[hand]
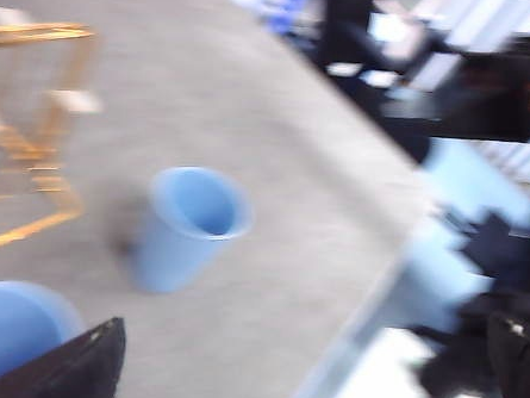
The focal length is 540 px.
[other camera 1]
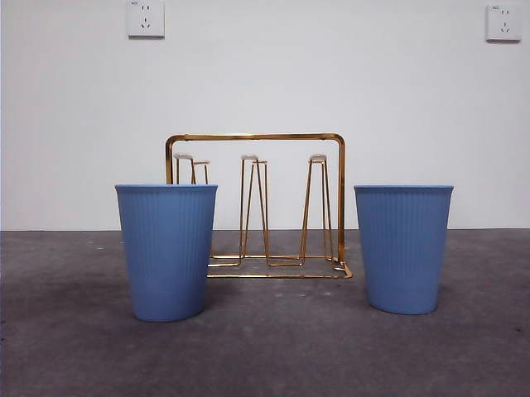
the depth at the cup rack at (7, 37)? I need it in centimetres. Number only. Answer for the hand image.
40.0

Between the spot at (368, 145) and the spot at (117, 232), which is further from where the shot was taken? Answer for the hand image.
spot at (368, 145)

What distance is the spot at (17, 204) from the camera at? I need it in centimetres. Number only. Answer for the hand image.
51.8

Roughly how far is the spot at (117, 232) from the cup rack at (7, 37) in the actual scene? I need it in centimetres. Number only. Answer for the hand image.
21.4

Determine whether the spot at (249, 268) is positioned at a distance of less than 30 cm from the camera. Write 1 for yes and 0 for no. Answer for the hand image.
0

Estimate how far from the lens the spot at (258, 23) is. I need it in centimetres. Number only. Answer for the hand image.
102.6

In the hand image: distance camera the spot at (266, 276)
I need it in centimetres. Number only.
61.3

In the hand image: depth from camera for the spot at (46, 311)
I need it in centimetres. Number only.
35.7

